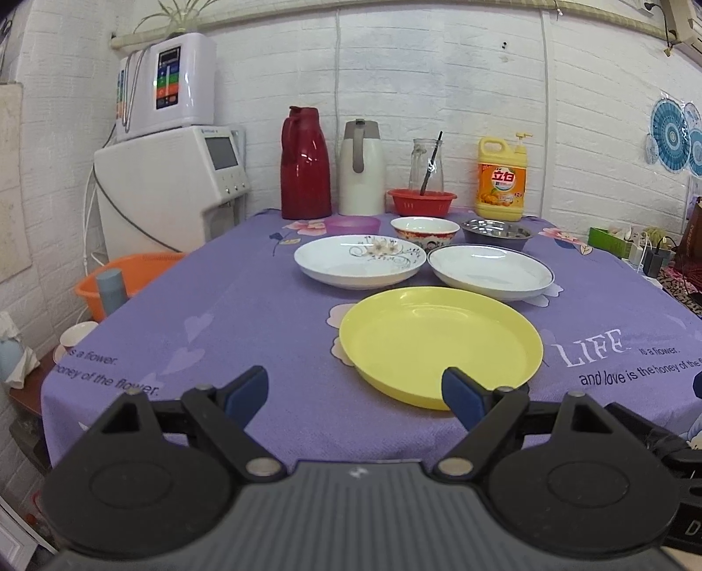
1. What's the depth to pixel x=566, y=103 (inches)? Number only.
30.7
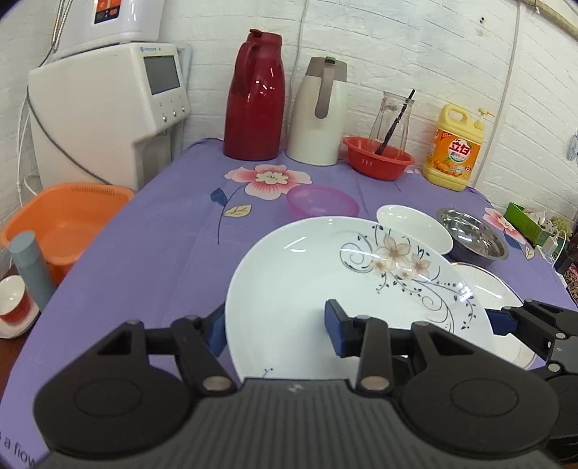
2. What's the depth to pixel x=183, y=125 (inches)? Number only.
26.7
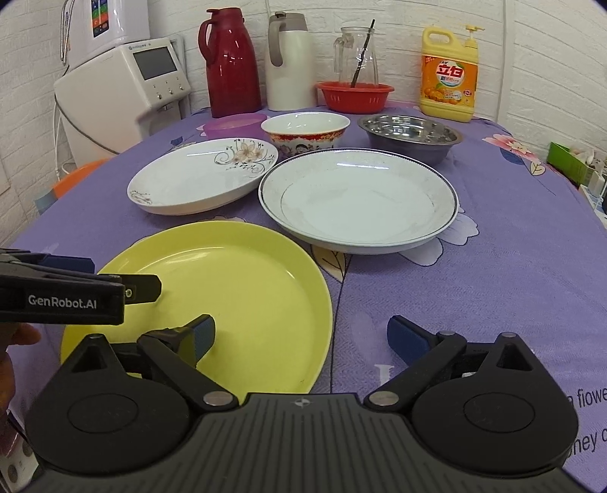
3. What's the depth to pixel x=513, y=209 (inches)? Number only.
9.8
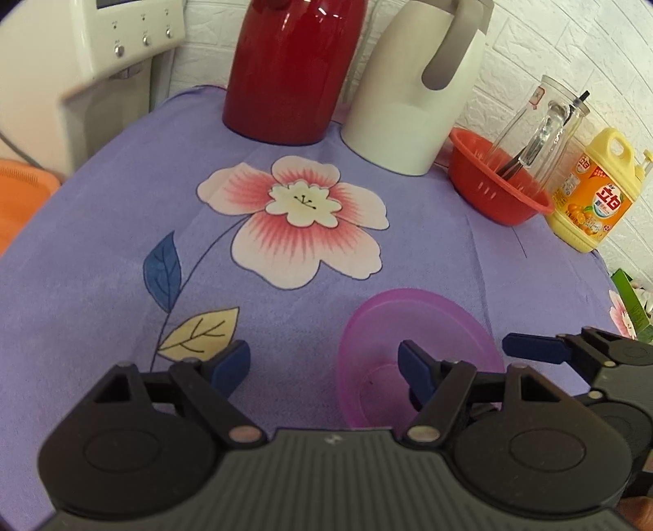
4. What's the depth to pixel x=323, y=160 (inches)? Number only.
12.2
